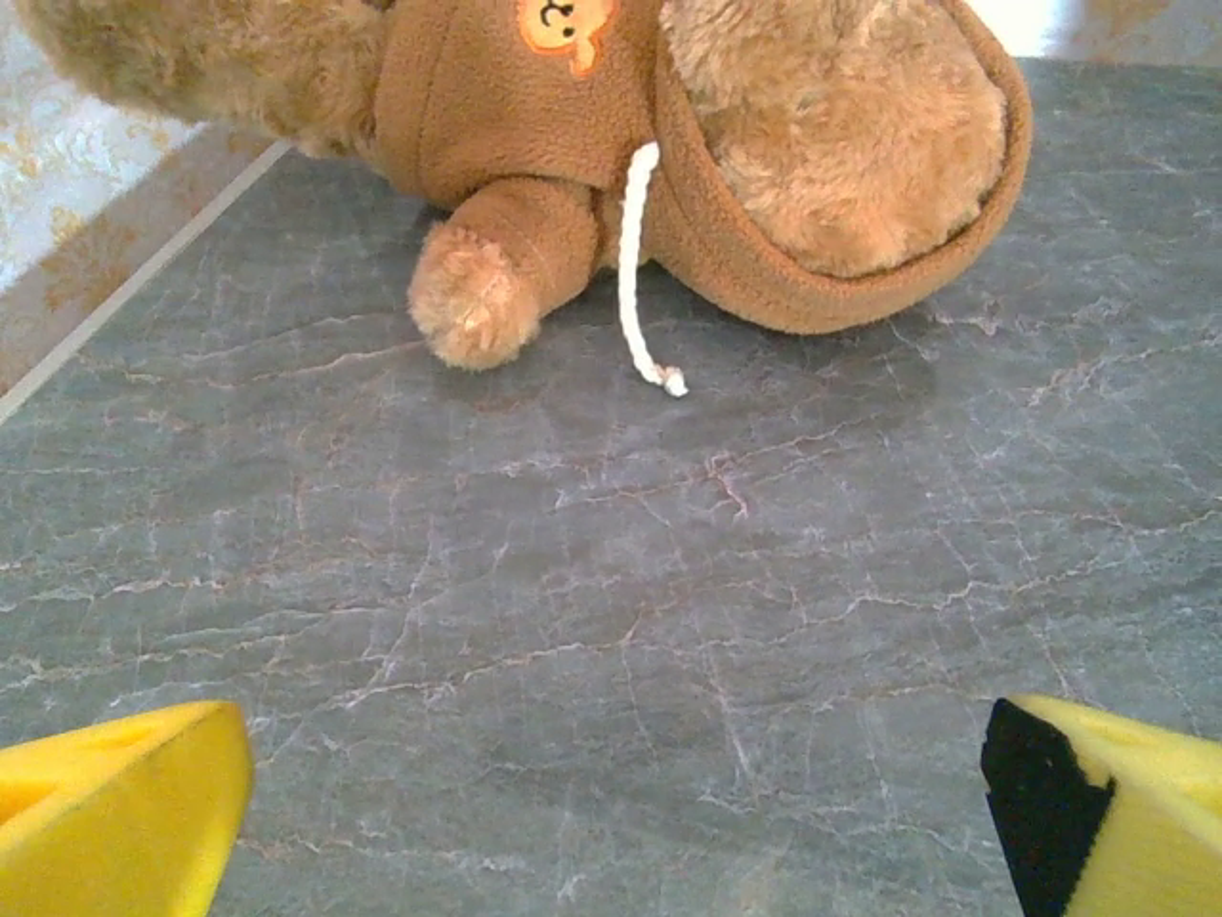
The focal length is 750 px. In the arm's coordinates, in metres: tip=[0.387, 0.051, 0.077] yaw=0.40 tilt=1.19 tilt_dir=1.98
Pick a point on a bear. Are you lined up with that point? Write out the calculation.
Bear: at (764, 134)
Where the gripper would land if it went straight down: (618, 875)
Gap right in the image ~ 0.040 m
Gap up in the image ~ 0.156 m
Image right, in the arm's axes = (cos(yaw), sin(yaw)) = (cos(0.40), sin(0.40)) = (0.921, 0.389)
Image up, in the arm's axes = (-sin(yaw), cos(yaw)) = (-0.389, 0.921)
Move = gap right * image right + gap up * image up = 0.040 * (0.921, 0.389) + 0.156 * (-0.389, 0.921) = (-0.024, 0.159) m
New position = tip + move = (0.387, 0.051) + (-0.024, 0.159) = (0.363, 0.210) m
Length of the move = sqrt((-0.024)**2 + 0.159**2) = 0.161 m
Lined up (within 0.02 m)? 0.161 >= 0.02, so no
